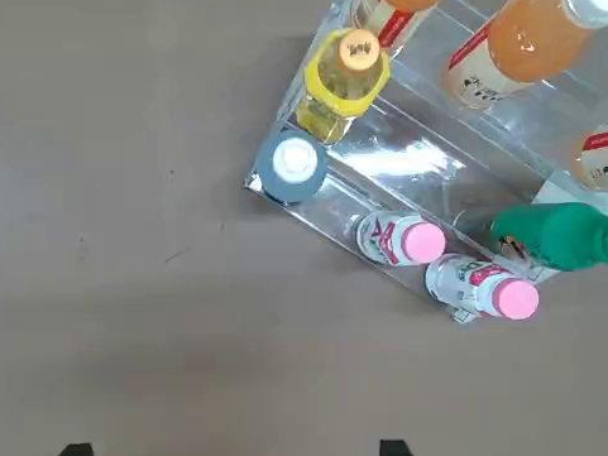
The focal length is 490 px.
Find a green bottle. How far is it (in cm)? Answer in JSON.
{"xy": [568, 236], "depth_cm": 43.4}
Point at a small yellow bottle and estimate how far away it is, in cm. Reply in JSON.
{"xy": [346, 72], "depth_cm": 35.0}
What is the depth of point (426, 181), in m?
0.572
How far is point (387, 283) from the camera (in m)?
0.670
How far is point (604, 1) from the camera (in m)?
0.265
